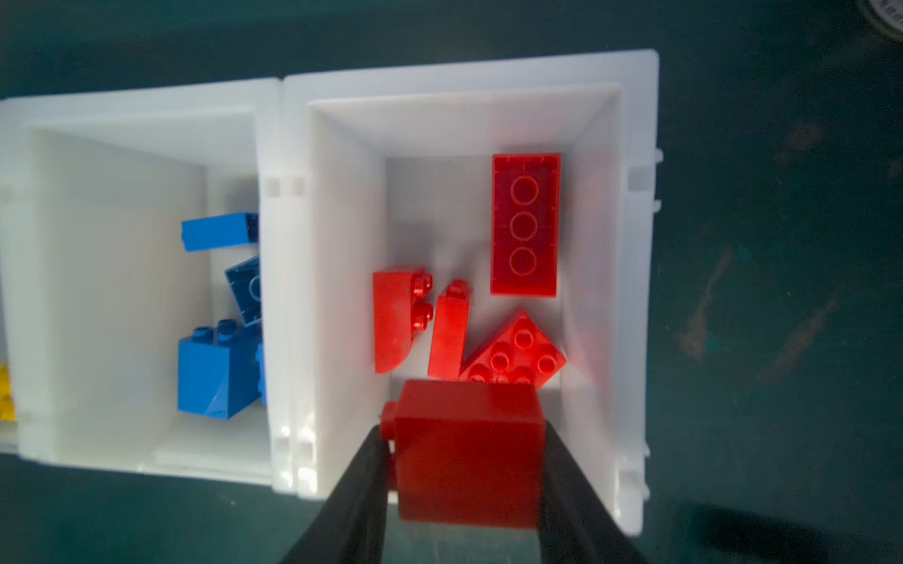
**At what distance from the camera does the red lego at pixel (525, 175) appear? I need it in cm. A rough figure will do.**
Approx. 15 cm.

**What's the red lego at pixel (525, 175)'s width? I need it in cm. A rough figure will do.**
Approx. 3 cm.

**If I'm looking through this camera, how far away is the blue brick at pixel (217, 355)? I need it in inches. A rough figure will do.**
Approx. 7 in.

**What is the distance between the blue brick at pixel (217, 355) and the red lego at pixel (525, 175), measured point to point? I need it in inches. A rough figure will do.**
Approx. 7 in.

